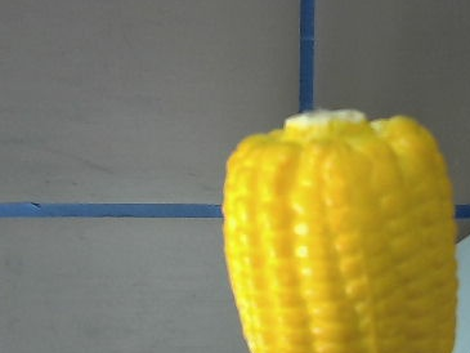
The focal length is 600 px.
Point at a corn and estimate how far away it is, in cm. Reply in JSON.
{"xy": [340, 227], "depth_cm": 11.2}
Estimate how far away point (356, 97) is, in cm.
41.7
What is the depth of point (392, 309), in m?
0.12
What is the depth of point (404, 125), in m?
0.12
